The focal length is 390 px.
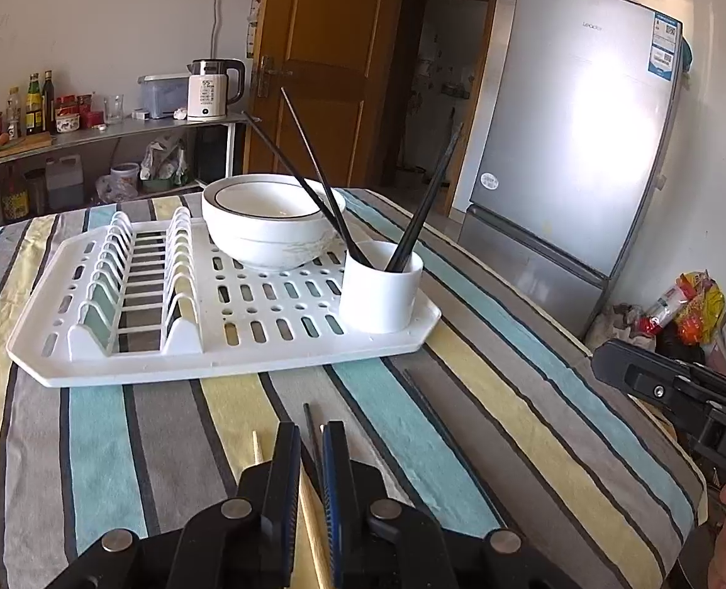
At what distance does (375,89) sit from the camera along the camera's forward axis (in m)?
1.831

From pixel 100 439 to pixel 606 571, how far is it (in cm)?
36.7

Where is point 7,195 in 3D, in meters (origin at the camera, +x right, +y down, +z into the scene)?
(-1.286, -0.422, 0.945)

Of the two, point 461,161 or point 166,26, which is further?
point 461,161

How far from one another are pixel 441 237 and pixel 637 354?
1.599 ft

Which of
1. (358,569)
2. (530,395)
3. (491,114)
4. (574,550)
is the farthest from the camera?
(491,114)

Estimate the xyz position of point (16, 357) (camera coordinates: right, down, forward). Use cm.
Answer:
(-26.3, 4.1, 20.6)

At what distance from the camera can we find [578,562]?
0.618ft

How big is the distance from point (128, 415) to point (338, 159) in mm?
1857

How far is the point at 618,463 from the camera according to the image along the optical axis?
10.78 inches

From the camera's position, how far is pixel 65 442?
185 mm

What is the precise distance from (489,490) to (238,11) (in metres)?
2.013

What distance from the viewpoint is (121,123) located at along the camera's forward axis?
1.167 m

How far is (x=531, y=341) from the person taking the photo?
1.354 feet

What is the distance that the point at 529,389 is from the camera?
33.9 centimetres

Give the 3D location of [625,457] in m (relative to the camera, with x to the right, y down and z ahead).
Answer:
(0.256, 0.143, 0.282)

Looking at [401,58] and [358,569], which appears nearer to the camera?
[358,569]

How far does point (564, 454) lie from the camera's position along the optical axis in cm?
27.6

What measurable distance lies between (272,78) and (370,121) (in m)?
0.675

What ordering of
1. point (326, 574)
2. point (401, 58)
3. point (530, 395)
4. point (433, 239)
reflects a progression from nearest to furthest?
1. point (326, 574)
2. point (530, 395)
3. point (433, 239)
4. point (401, 58)

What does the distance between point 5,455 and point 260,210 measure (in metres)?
0.358

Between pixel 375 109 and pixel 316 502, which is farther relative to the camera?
pixel 375 109

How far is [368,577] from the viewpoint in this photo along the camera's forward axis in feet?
0.204
